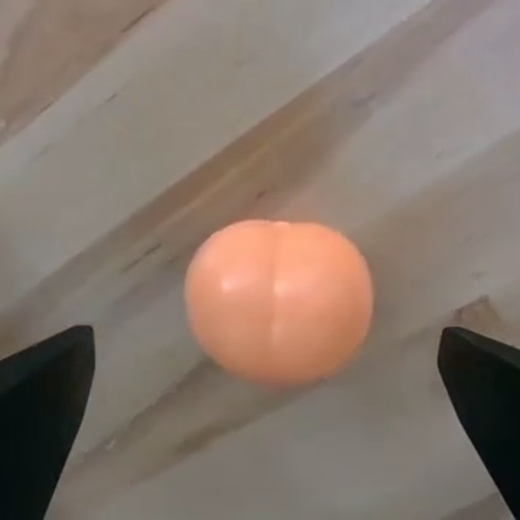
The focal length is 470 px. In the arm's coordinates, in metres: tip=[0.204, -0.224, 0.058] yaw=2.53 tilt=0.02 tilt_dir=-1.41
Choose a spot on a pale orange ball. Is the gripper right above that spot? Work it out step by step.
Pale orange ball: at (278, 288)
Going straight down, the gripper lands at: (266, 324)
Gap right in the picture ≈ 0.004 m
Gap up in the picture ≈ 0.009 m
Picture right, in the arm's axes = (cos(yaw), sin(yaw)) = (cos(2.53), sin(2.53)) = (-0.819, 0.574)
Picture up, in the arm's axes = (-sin(yaw), cos(yaw)) = (-0.574, -0.819)
Move = gap right × picture right + gap up × picture up = 0.004 × (-0.819, 0.574) + 0.009 × (-0.574, -0.819) = (-0.008, -0.005) m
New position = tip + move = (0.204, -0.224) + (-0.008, -0.005) = (0.196, -0.229) m
Length of the move = √((-0.008)² + (-0.005)²) = 0.009 m
Lined up (within 0.02 m)? 0.009 < 0.02, so yes
